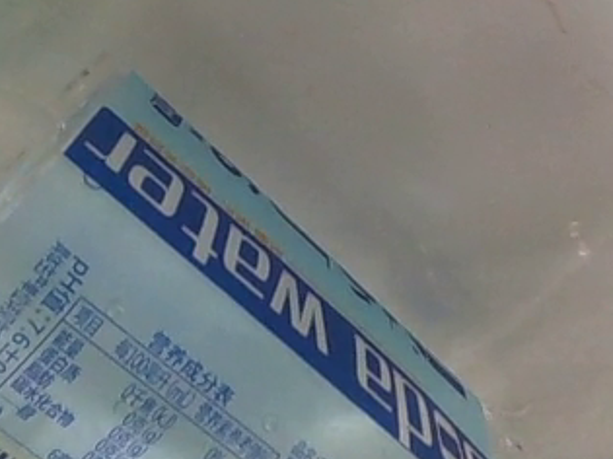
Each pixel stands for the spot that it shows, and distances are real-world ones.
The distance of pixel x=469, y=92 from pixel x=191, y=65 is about 4.3 centimetres.
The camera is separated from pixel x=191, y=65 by 11.8 centimetres.
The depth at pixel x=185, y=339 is 8.1 centimetres.
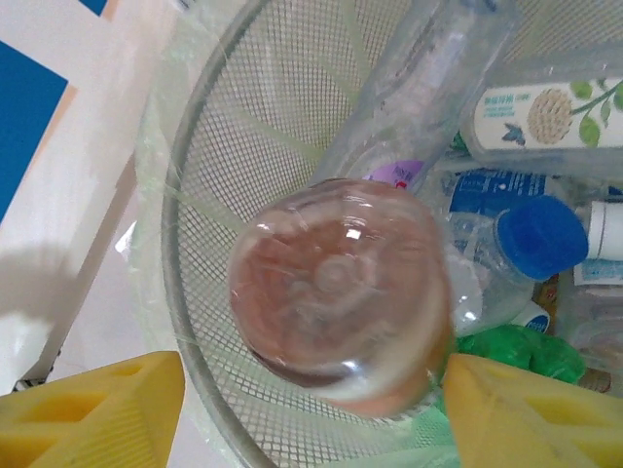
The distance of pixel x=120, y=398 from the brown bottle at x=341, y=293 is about 5.2 centimetres.
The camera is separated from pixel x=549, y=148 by 17.8 centimetres.
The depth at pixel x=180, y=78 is 18.1 centimetres.
